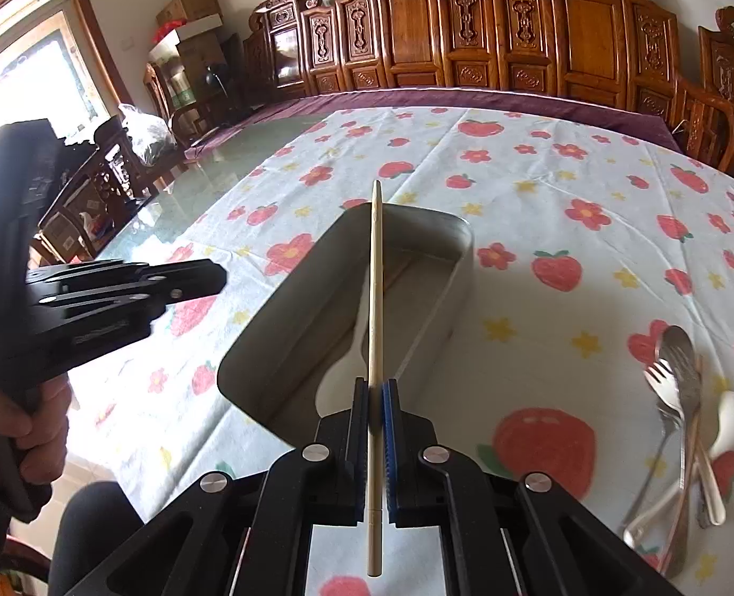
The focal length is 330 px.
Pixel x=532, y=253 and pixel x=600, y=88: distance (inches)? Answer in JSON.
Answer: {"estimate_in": 41.4}
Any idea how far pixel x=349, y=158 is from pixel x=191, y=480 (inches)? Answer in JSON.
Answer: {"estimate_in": 19.3}
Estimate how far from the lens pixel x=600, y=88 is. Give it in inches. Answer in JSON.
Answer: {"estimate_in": 29.1}
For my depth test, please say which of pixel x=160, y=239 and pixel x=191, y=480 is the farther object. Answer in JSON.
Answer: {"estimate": "pixel x=160, y=239"}
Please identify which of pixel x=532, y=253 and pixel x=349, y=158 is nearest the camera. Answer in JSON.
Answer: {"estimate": "pixel x=532, y=253"}
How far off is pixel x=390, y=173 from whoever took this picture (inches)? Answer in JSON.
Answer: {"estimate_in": 17.0}
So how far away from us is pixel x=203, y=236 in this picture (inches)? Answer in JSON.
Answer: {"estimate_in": 18.0}
